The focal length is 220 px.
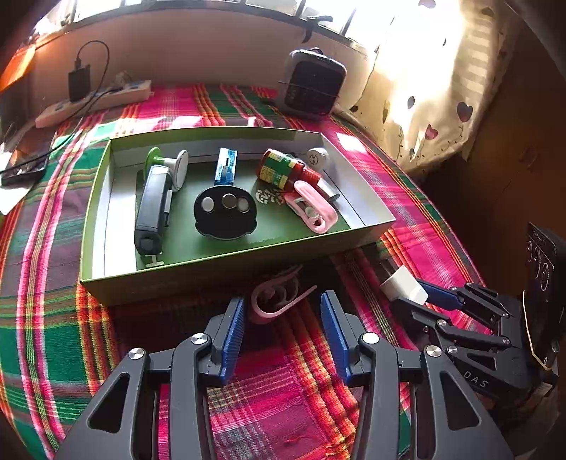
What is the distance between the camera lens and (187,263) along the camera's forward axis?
0.100 metres

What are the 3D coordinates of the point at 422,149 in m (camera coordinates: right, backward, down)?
(0.409, -0.502, -0.266)

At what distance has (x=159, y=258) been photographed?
13.2cm

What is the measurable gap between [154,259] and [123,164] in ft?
0.393

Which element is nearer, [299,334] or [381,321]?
[299,334]

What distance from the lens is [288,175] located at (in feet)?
0.624

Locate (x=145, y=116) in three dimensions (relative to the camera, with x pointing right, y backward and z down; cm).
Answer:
(-20.3, -23.7, -18.4)

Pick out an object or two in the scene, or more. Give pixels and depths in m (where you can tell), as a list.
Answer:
- curtain [442,106]: 0.425 m
- pink clip [273,300]: 0.140 m
- black trimmer [151,213]: 0.120 m
- small heater [315,83]: 0.316 m
- phone [26,168]
- box [212,269]: 0.115 m

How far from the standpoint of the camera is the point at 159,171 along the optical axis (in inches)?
5.59

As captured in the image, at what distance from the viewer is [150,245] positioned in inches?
4.78

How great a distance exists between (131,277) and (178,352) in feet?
0.156

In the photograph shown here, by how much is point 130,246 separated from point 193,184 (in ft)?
0.271

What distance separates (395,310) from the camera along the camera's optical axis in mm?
155

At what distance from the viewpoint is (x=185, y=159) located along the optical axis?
0.538 feet

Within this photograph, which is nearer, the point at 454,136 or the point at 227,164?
the point at 227,164

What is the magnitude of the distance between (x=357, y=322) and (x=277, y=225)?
11.2cm

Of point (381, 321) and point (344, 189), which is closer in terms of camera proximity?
point (381, 321)

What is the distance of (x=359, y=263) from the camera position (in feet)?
0.617
